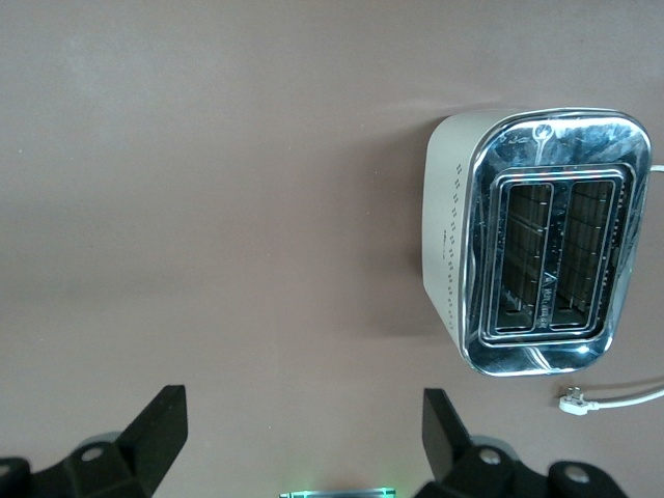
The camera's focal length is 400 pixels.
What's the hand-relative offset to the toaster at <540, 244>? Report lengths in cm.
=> Right 19.3 cm; up 4.3 cm; forward 19.2 cm
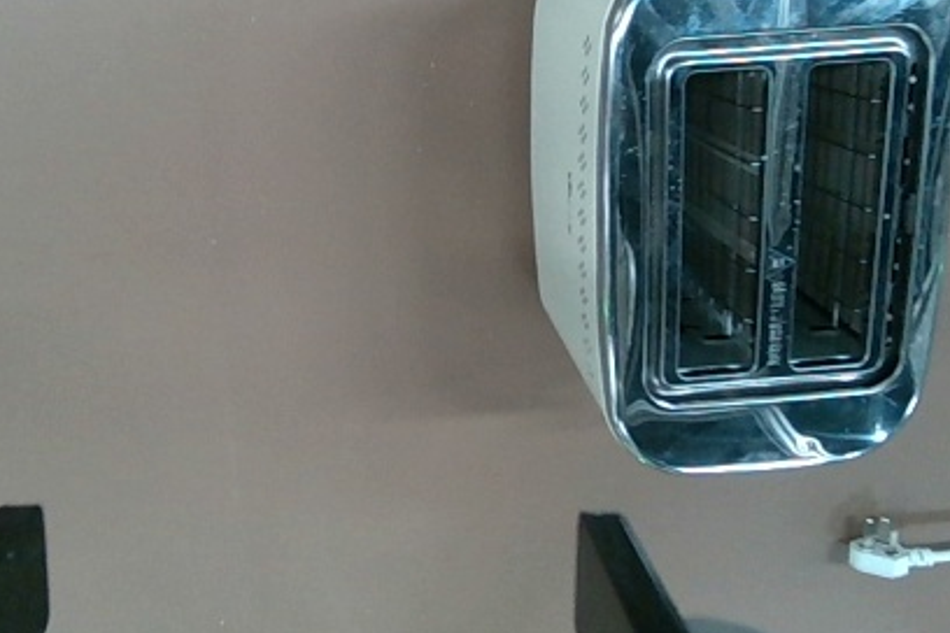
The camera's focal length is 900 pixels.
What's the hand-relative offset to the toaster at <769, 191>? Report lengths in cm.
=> Right 18.1 cm; up 3.9 cm; forward 22.6 cm
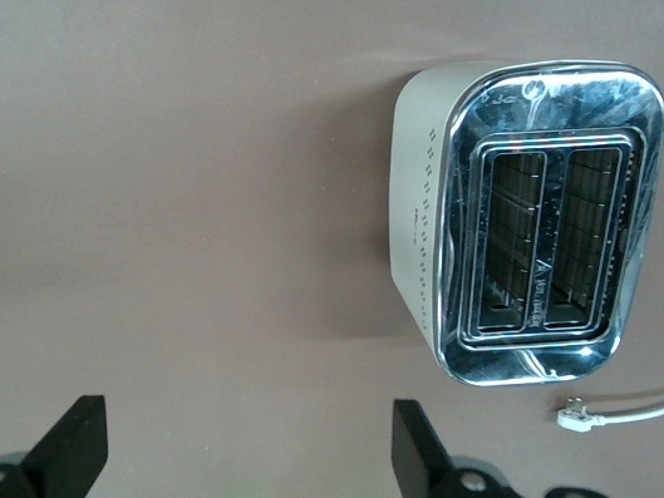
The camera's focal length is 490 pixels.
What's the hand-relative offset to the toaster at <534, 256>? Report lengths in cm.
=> Right 19.5 cm; up 2.0 cm; forward 19.3 cm
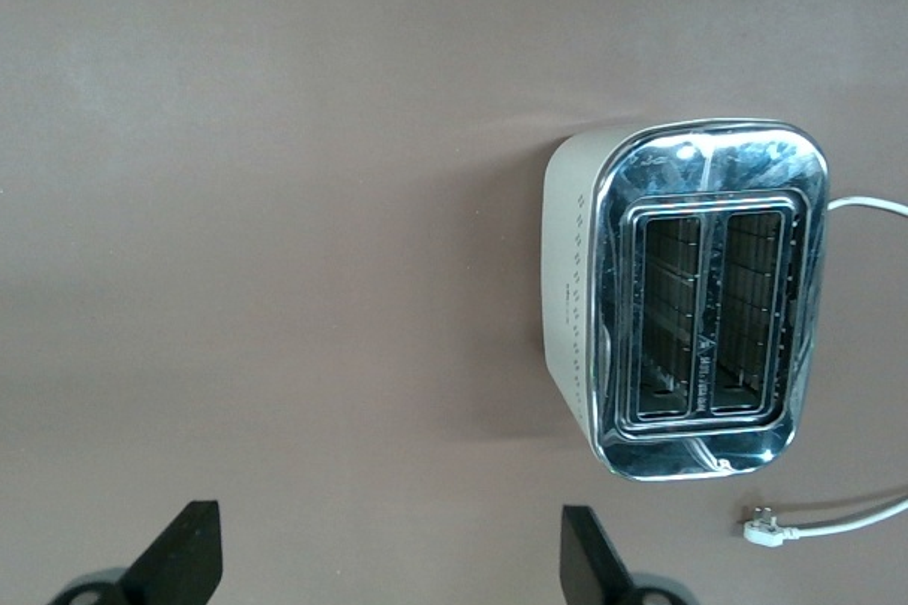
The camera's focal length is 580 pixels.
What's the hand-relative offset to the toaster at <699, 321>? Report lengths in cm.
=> Right 18.9 cm; up 2.5 cm; forward 22.0 cm
